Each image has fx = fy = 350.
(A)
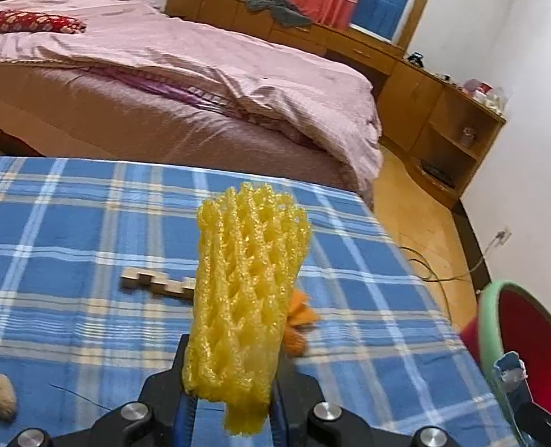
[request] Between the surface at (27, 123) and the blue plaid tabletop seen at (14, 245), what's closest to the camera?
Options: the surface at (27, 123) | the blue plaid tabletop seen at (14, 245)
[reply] the blue plaid tabletop seen at (14, 245)
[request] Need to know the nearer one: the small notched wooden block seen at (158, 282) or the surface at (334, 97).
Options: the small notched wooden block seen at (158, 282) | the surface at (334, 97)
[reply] the small notched wooden block seen at (158, 282)
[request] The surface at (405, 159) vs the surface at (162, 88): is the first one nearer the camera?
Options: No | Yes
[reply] No
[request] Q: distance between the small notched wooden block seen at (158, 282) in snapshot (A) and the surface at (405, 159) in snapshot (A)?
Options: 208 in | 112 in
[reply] 112 in
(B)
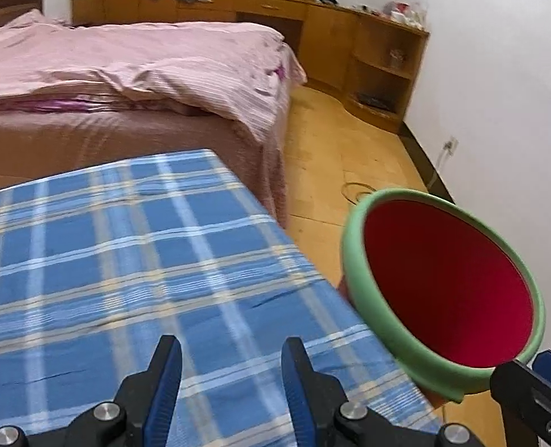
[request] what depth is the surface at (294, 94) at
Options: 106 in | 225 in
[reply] 106 in
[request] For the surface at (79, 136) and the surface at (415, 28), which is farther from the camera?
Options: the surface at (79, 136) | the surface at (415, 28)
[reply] the surface at (415, 28)
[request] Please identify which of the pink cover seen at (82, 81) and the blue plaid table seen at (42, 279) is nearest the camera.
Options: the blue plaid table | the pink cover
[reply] the blue plaid table
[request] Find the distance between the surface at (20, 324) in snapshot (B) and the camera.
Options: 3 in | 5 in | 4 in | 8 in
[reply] 8 in
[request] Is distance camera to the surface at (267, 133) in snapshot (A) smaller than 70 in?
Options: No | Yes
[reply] Yes
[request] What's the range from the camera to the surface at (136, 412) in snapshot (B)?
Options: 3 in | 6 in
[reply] 3 in
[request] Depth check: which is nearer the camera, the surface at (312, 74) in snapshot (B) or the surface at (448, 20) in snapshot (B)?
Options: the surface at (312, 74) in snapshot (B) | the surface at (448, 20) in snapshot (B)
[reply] the surface at (448, 20) in snapshot (B)
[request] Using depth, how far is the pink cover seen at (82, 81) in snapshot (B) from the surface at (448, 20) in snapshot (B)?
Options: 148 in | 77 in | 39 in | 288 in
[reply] 77 in
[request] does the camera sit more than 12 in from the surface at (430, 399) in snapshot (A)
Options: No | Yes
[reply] No
